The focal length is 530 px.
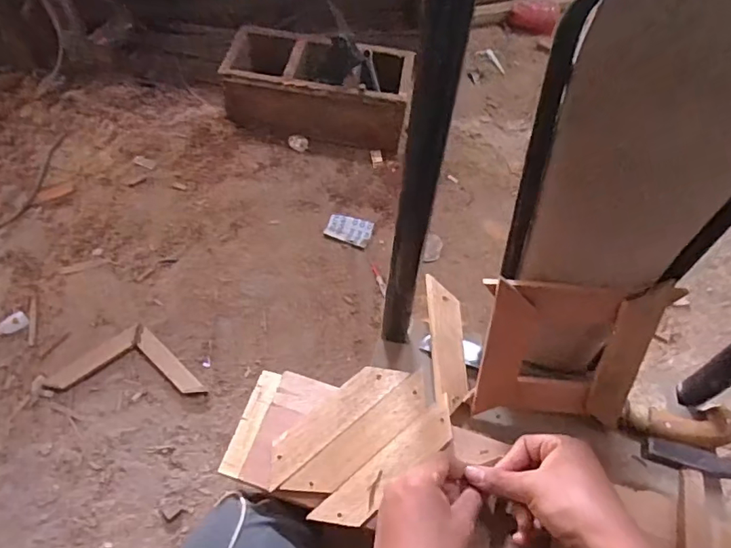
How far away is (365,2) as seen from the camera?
1.62 meters

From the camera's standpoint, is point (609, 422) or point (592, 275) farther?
point (609, 422)

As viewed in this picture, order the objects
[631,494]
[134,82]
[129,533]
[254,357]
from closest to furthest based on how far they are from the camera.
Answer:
[631,494] → [129,533] → [254,357] → [134,82]

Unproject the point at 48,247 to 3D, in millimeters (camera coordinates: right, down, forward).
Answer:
(-680, -57, 1139)

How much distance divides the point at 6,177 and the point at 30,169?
53mm

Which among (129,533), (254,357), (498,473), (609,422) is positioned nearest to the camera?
(498,473)

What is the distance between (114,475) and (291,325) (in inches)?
16.00

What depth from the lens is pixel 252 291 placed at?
110.7 cm

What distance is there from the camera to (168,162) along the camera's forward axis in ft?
4.11

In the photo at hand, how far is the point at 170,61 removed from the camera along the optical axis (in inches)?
59.09

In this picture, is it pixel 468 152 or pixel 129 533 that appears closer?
pixel 129 533

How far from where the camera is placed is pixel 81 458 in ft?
3.06

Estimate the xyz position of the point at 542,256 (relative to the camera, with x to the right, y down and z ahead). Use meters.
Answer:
(0.160, -0.016, 0.481)

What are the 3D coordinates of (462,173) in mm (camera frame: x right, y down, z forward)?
(239, -248, 1316)

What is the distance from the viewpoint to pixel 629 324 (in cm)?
49.0

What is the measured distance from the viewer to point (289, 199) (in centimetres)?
123.9

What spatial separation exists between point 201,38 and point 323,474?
4.647ft

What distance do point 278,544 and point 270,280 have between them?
2.354 feet

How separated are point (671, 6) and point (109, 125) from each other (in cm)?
128.5

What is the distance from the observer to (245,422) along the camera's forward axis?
0.53 m

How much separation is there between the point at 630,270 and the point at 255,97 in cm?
111.1

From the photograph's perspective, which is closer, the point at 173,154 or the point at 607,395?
the point at 607,395

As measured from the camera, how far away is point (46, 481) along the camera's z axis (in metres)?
0.91
